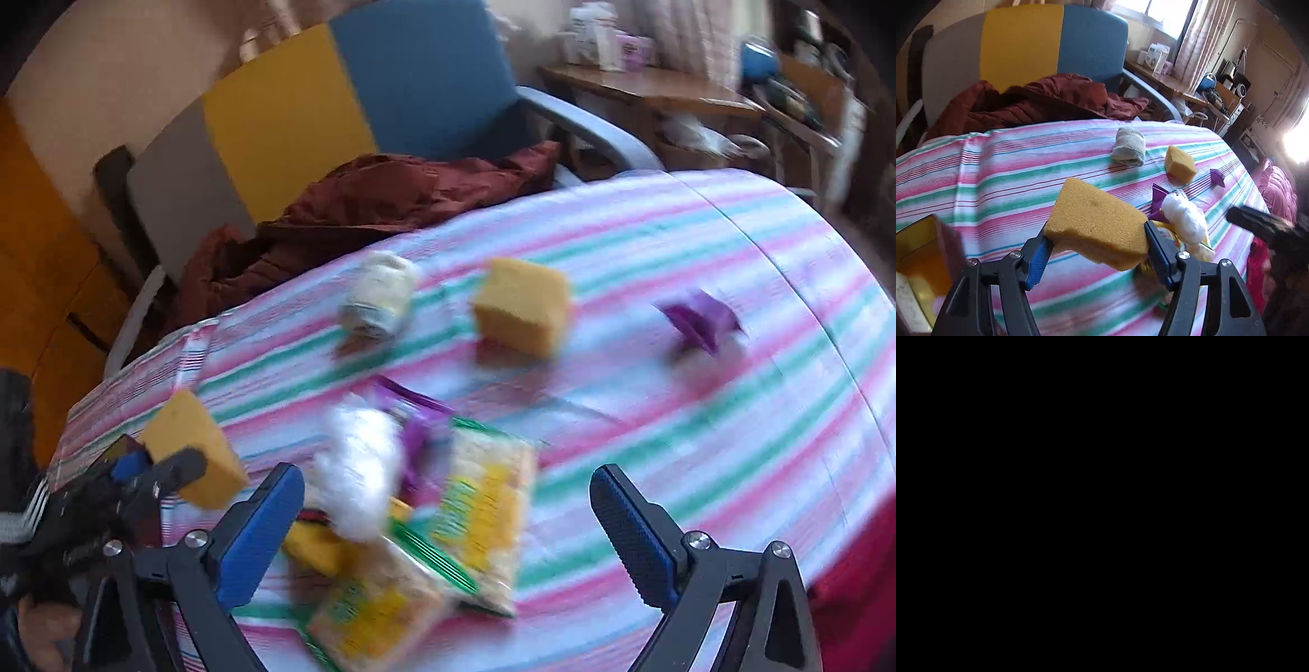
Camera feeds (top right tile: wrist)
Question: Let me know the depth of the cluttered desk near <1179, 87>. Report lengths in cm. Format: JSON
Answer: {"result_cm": 84.8}

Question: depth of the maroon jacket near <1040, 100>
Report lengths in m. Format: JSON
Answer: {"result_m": 0.339}

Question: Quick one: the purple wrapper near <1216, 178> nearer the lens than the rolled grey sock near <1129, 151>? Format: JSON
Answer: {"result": false}

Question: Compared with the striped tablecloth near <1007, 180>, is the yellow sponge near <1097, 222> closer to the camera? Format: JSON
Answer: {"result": true}

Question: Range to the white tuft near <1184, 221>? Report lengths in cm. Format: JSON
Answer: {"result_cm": 16.1}

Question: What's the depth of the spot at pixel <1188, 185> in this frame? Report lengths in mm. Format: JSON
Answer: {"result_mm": 294}

